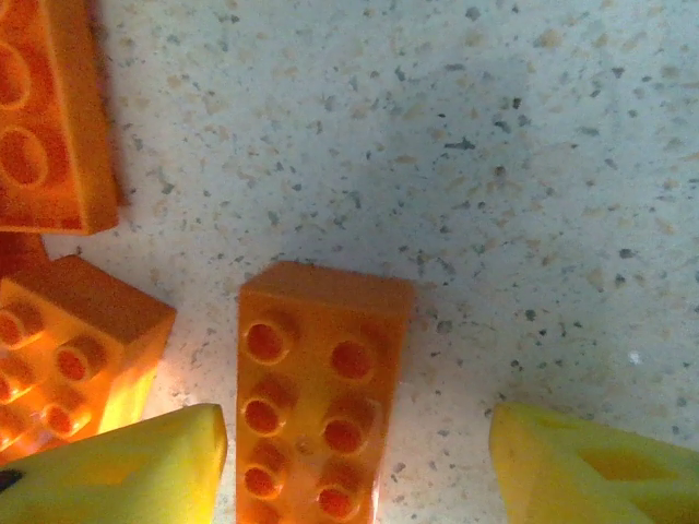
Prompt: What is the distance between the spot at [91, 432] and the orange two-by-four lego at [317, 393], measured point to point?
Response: 2.3 in

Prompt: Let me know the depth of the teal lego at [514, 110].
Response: I can't answer that: there isn't a teal lego in the photo.

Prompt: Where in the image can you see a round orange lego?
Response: There isn't a round orange lego in this view.

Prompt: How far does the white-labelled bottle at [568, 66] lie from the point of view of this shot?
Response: I can't see the white-labelled bottle here.

